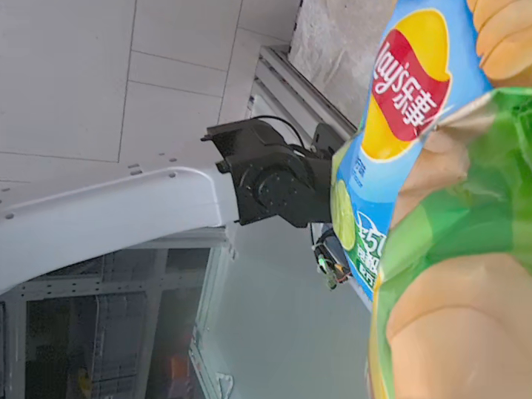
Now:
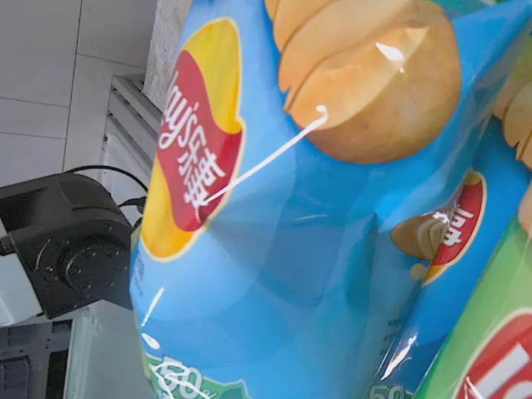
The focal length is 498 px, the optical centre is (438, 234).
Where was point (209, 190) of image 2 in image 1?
[425, 115]
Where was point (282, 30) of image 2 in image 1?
[479, 18]
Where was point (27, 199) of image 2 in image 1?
[231, 135]
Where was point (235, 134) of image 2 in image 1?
[445, 81]
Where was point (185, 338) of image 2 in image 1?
[390, 215]
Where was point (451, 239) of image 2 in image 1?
out of view
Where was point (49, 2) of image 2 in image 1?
out of view
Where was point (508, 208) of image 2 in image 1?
out of view
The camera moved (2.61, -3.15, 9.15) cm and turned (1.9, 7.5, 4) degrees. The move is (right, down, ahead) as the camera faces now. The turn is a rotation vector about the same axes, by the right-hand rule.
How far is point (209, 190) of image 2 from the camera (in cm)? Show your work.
In image 1: (425, 115)
Lens distortion: small, but non-square pixels can throw off triangulation
Estimated depth ≈ 15.6 cm
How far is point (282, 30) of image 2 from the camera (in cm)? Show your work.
In image 1: (479, 18)
Lens distortion: small, but non-square pixels can throw off triangulation
Estimated depth ≈ 14.3 cm
